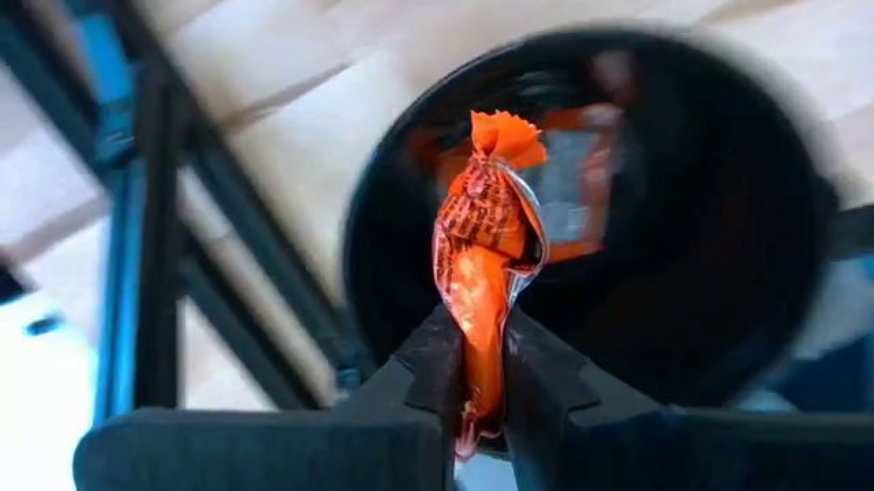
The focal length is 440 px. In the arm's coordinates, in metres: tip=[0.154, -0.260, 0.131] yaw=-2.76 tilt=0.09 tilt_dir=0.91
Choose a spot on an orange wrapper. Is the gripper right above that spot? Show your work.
Orange wrapper: pixel (489, 239)
Going straight down, the gripper lands at: (481, 326)
Offset right in the image ≈ 0.001 m
Offset up in the image ≈ 0.026 m
Image right, in the arm's axes = (cos(yaw), sin(yaw)) = (cos(-2.76), sin(-2.76)) = (-0.928, -0.372)
Image up, in the arm's axes = (-sin(yaw), cos(yaw)) = (0.372, -0.928)
Move = offset right * image right + offset up * image up = 0.001 * (-0.928, -0.372) + 0.026 * (0.372, -0.928) = (0.009, -0.025) m
Goal = tip + move = (0.154, -0.260) + (0.009, -0.025) = (0.163, -0.285) m
Length of the move = sqrt(0.009^2 + (-0.025)^2) = 0.027 m
Lined up (within 0.02 m)? 0.027 >= 0.02, so no
